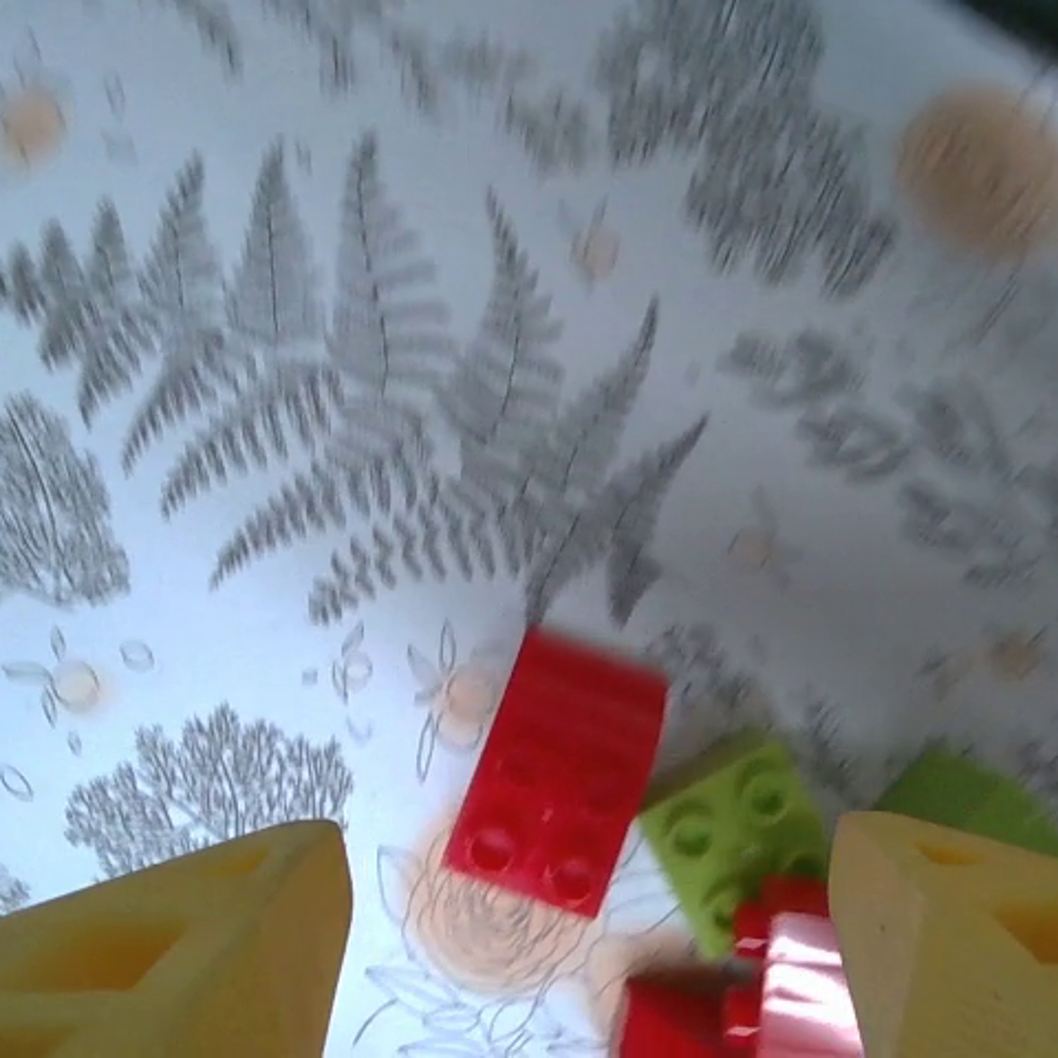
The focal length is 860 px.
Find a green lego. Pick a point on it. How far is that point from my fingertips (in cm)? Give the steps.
Where the fingertips would meet: pixel (592, 856), depth: about 9.3 cm
Green lego: pixel (730, 821), depth: about 16.7 cm
Ahead = object depth - fingertip depth = 16.7 - 9.3 = 7.4 cm
Right of the fingertips: about 2.8 cm
Down from the fingertips: about 2.1 cm
Total distance = sqrt(ahead^2 + right^2 + down^2) = sqrt(7.4^2 + 2.8^2 + 2.1^2) = 8.2 cm
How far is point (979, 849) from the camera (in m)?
0.079
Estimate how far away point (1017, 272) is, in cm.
19.7
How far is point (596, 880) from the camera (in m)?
0.162
